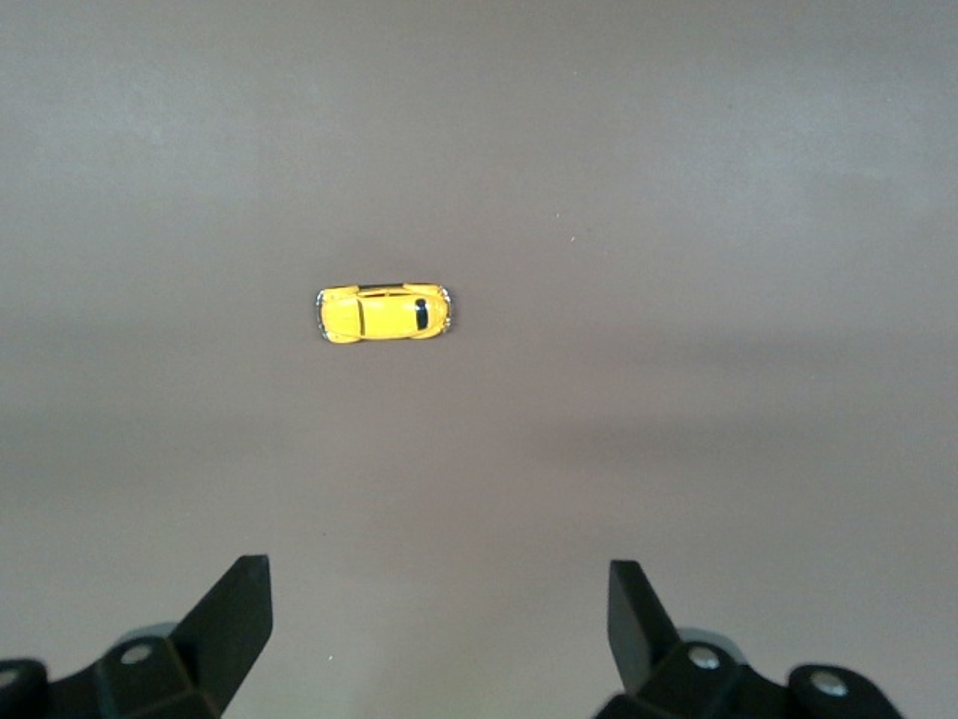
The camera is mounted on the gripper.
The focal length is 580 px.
Q1. TCP to the yellow beetle car, side/vertical/depth components?
(a) right by 9.1 centimeters, up by 6.3 centimeters, forward by 31.9 centimeters
(b) left by 9.1 centimeters, up by 6.3 centimeters, forward by 31.9 centimeters
(c) left by 9.1 centimeters, down by 6.3 centimeters, forward by 31.9 centimeters
(d) right by 9.1 centimeters, down by 6.3 centimeters, forward by 31.9 centimeters
A1. b

